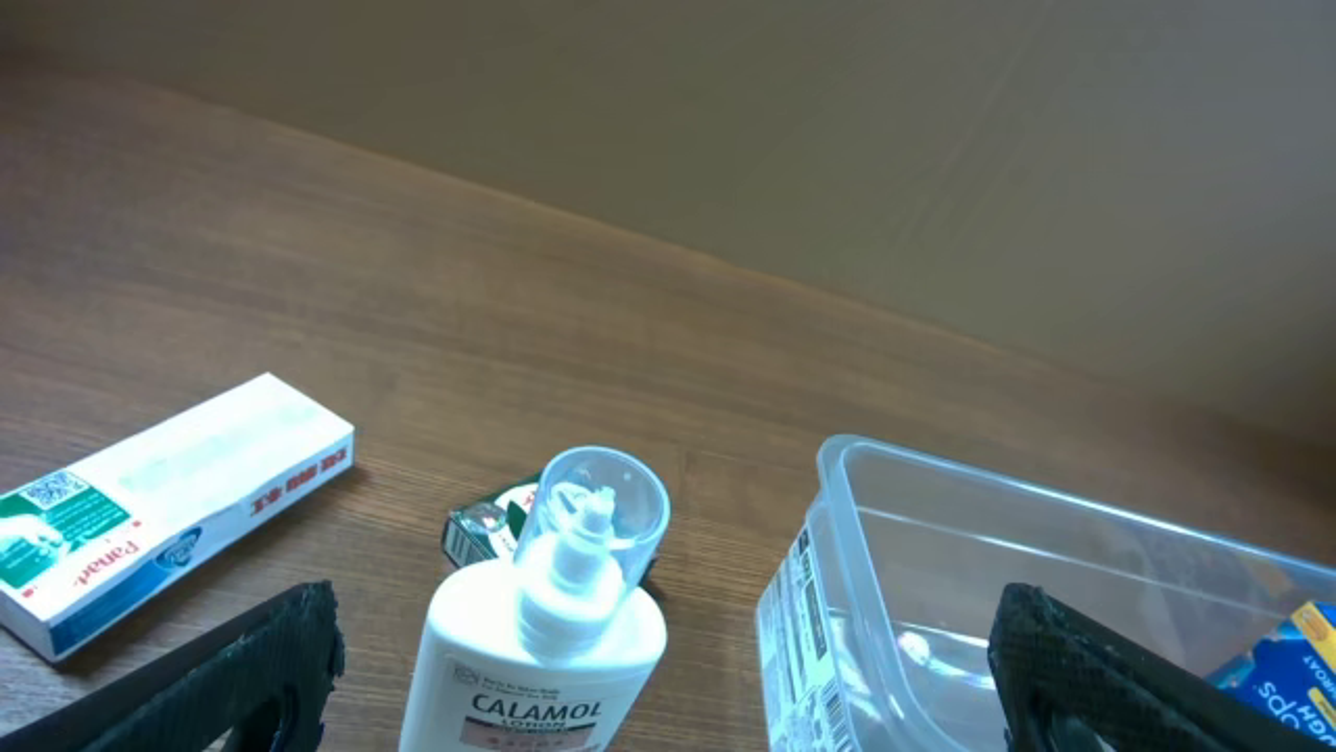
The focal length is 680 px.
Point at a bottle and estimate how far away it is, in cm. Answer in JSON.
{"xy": [545, 633], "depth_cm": 15.3}
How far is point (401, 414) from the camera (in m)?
0.342
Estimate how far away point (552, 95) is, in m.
0.546
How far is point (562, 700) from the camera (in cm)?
16.1
